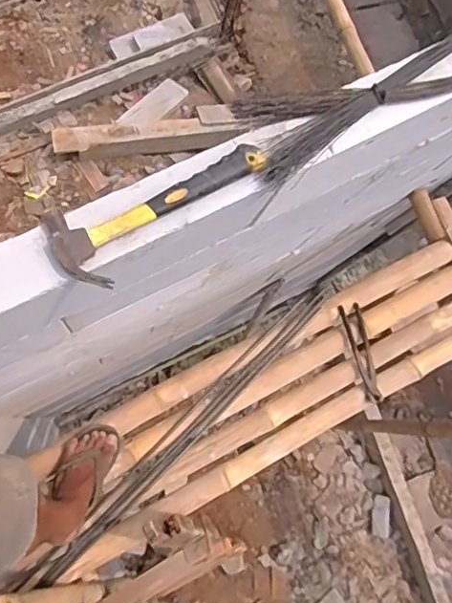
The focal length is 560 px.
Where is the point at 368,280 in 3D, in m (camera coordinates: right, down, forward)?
(0.350, -0.063, 1.488)

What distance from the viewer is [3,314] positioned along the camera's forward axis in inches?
22.66

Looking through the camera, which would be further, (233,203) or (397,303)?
(397,303)

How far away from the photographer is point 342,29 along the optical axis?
5.551 ft

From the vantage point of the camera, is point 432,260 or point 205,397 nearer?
point 205,397

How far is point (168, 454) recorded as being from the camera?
1.34 meters

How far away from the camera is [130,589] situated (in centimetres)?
148.4

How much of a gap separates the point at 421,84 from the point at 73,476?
40.00 inches

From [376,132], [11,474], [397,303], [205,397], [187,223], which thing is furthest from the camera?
[397,303]

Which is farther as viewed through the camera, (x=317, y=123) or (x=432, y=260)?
(x=432, y=260)

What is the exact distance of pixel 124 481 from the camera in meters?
1.32

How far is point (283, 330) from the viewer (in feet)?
4.69

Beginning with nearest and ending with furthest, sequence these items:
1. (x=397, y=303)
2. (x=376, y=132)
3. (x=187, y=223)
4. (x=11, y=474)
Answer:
(x=187, y=223)
(x=376, y=132)
(x=11, y=474)
(x=397, y=303)

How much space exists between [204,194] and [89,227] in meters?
0.14

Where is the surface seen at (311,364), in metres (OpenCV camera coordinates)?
(0.198, 0.145, 1.457)

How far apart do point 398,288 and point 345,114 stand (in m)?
0.92

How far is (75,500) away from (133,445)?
0.592ft

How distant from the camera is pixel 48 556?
1.27 metres

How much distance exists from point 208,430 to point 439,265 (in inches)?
28.87

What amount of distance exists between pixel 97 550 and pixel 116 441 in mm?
232

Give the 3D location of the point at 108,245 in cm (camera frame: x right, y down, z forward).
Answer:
(-13.1, -6.3, 60.2)

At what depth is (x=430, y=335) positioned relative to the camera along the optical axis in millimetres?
1504

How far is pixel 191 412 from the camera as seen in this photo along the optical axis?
136.1cm
